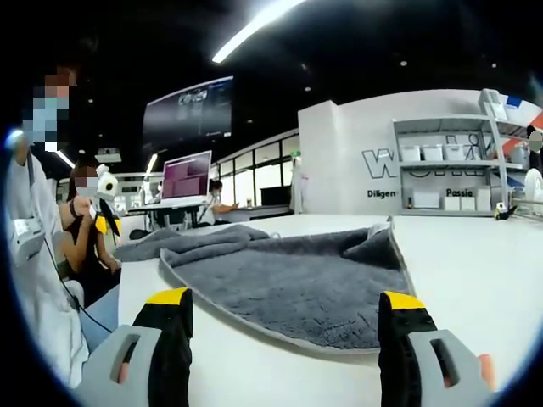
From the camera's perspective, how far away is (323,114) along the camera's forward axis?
2.712 metres

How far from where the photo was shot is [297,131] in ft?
12.756

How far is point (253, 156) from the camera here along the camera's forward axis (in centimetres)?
492.4

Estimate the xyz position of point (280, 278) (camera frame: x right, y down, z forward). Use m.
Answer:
(-0.002, 0.092, 0.237)

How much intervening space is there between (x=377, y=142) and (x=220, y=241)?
2.856 meters

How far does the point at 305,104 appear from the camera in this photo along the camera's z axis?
2.987m

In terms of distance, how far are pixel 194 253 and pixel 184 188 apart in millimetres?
636

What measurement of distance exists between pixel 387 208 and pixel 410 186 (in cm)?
50.6

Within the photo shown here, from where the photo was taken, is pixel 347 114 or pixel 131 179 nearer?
pixel 347 114

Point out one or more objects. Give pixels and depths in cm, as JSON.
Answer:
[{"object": "lit monitor", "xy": [187, 179], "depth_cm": 82.0}, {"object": "towel", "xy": [289, 280], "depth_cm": 23.0}]

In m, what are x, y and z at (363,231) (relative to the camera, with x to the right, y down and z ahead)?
(0.148, 0.036, 0.302)

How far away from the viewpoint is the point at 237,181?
5.400 metres

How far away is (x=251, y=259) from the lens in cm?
32.5

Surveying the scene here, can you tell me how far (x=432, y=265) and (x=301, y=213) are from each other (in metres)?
2.896

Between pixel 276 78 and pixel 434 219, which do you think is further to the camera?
pixel 276 78

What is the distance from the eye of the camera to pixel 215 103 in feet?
2.367

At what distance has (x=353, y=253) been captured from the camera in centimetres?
28.8

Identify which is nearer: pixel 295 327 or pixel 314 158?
pixel 295 327
